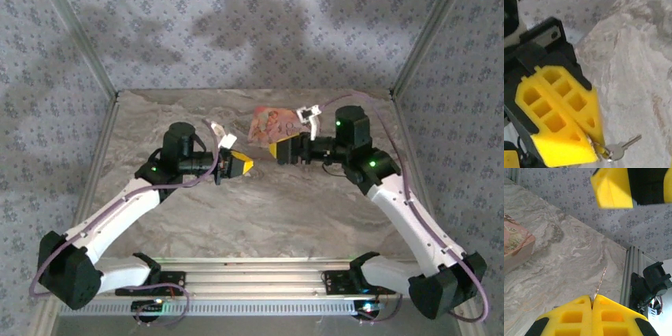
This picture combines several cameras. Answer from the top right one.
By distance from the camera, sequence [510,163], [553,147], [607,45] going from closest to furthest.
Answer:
[510,163], [553,147], [607,45]

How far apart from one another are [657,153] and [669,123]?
0.168ft

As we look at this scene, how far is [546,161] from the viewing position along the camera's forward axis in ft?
0.595

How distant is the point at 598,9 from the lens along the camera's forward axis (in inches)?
32.12

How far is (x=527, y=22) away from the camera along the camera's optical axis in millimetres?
747

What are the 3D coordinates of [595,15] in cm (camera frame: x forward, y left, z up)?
(82.1, -2.2, 20.2)

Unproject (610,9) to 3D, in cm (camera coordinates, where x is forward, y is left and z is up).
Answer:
(74.4, -6.0, 19.9)

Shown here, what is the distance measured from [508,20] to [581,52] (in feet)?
1.860

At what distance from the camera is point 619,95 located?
1.884ft

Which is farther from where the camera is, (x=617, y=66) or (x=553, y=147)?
(x=617, y=66)

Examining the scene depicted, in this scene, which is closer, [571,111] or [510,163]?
[510,163]

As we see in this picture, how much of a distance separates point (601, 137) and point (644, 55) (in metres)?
0.430

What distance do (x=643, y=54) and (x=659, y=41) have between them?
0.042 m

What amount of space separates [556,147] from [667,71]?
39.3 centimetres

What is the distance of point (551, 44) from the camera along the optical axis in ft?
0.743

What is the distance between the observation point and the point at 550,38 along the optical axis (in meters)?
0.223

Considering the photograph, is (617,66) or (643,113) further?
(617,66)

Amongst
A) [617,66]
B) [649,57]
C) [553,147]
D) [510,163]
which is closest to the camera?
[510,163]

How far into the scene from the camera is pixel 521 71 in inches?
7.56

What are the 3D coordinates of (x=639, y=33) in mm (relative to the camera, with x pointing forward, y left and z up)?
(618, -114, 111)

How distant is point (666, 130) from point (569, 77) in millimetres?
320

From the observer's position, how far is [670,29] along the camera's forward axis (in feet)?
1.851

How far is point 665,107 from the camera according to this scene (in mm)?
487
